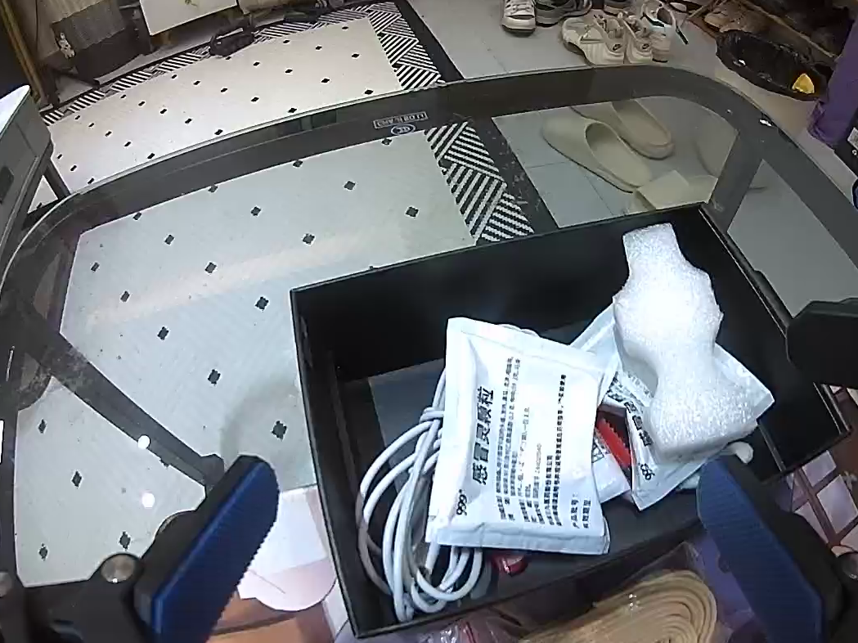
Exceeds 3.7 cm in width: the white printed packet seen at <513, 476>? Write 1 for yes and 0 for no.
1
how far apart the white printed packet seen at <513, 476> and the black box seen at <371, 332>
Estimated: 8.1 cm.
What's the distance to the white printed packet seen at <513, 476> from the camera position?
That's 16.7 cm.
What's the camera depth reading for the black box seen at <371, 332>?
20.0 cm, roughly.
